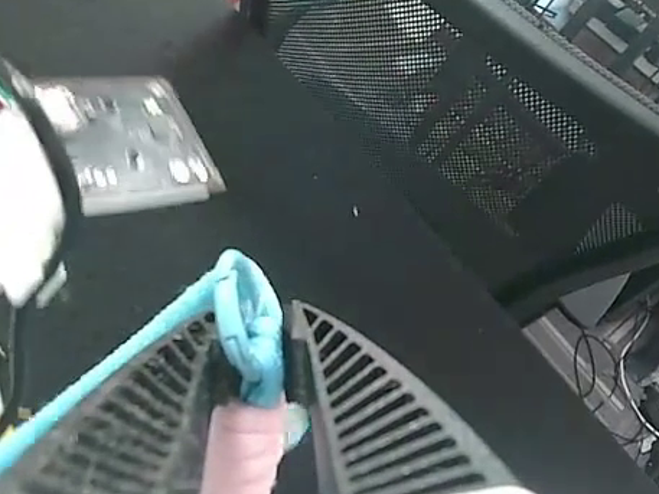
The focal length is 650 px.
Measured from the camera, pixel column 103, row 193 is 0.431 meters away.
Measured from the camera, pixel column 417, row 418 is 0.099 meters away.
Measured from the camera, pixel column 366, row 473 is 0.090 meters away.
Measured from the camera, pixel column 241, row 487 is 0.135 meters away.
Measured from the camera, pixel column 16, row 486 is 0.083 meters away.
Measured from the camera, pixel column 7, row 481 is 0.083 meters away.
